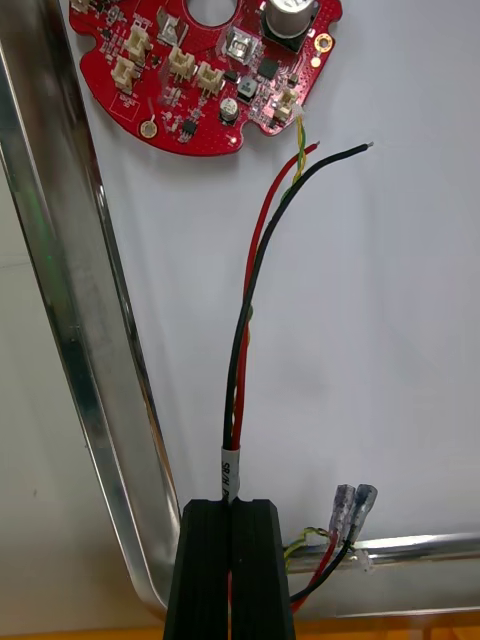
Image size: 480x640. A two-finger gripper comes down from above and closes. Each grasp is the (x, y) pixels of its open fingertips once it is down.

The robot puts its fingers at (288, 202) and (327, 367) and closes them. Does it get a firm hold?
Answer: No

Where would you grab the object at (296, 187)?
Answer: [[199, 260], [305, 307]]

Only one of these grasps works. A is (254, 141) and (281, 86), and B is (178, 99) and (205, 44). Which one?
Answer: B

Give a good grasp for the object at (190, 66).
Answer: [[176, 113], [216, 35]]

